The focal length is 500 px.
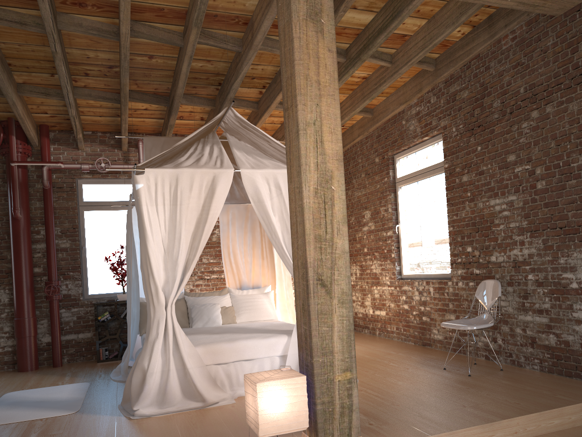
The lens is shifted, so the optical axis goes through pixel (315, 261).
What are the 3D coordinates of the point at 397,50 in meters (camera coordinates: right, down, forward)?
(0.91, -2.39, 5.66)

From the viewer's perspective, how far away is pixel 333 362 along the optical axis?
3.08 metres

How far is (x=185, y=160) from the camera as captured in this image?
4.68 meters

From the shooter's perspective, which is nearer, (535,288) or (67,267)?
(535,288)

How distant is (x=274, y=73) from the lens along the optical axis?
600 centimetres

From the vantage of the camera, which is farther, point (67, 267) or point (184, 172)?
point (67, 267)

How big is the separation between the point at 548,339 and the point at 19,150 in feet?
22.6

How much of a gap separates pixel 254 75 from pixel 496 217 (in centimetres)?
326

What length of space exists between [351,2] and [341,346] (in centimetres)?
291

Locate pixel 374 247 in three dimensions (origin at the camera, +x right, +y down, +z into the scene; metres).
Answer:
(0.91, -0.23, 7.80)

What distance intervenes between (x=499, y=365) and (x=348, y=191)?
4282 mm

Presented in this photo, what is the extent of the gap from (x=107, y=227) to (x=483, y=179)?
5.41m

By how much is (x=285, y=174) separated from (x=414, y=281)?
2816 mm

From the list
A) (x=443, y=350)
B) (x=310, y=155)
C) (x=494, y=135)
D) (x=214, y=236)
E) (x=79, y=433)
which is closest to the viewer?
(x=310, y=155)

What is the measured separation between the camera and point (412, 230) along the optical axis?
22.7 feet

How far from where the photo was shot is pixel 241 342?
4.75 metres

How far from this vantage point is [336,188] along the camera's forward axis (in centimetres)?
312

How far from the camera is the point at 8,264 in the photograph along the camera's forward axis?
699cm

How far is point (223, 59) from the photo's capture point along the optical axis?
555 cm

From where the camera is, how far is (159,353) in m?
4.29

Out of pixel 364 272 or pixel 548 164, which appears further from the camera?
pixel 364 272

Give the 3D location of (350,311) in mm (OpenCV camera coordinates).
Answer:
(216, 310, 3131)

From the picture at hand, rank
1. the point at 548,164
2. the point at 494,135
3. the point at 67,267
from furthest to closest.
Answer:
the point at 67,267
the point at 494,135
the point at 548,164
